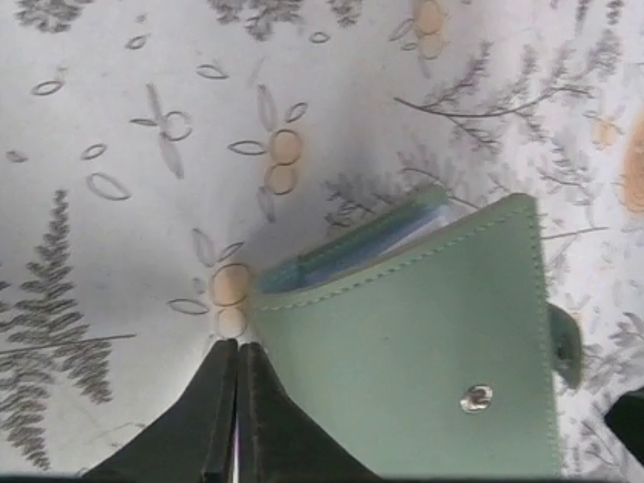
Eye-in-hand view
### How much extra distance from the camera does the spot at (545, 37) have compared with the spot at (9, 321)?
10.3 centimetres

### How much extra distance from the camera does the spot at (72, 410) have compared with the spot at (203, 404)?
4.0 centimetres

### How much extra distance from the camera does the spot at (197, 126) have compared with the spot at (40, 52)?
2.6 centimetres

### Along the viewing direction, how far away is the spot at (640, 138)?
28.8 centimetres

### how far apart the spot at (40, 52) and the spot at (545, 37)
16.9 centimetres

